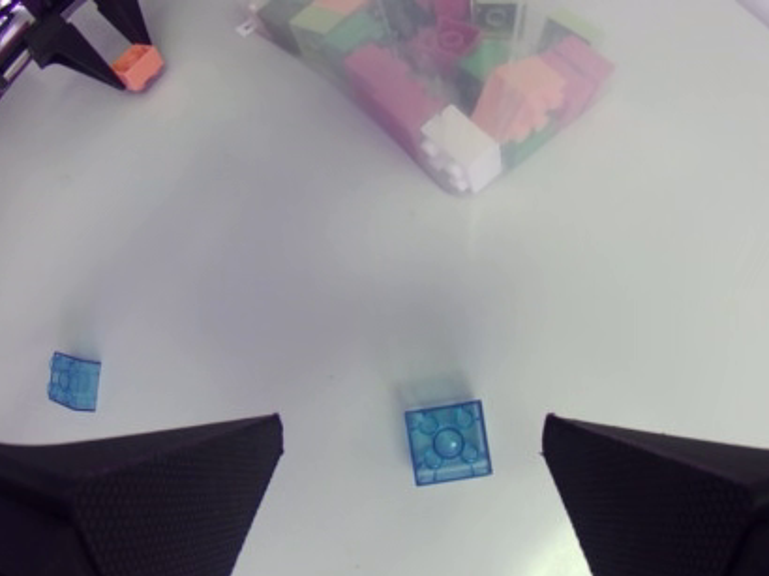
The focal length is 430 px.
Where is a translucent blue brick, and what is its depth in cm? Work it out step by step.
Position in the image: (445, 430)
Edge pixels: (411, 449), (485, 437)
Span in the image = √((485 - 411)² + (449 - 437)²) = 75 px
Real span ≈ 3.0 cm
Depth = focal length × real span / span in the image = 430 × 3.0 / 75 = 17.2 cm
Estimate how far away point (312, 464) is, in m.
0.19
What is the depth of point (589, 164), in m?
0.21
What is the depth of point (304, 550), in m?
0.18
